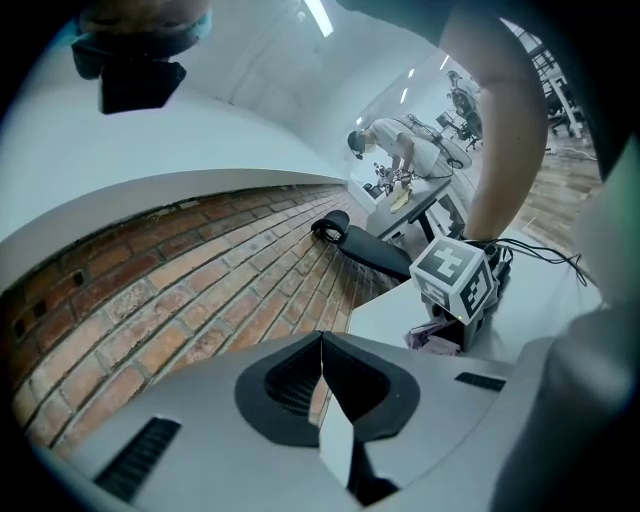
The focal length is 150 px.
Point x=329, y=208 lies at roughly 49.0 in from the camera.
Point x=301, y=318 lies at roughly 17.1 in from the camera.
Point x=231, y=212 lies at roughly 19.3 in from the camera.
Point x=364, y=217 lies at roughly 81.0 in from the camera.
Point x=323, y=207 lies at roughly 46.0 in from the camera.
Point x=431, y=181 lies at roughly 36.8 in from the camera.
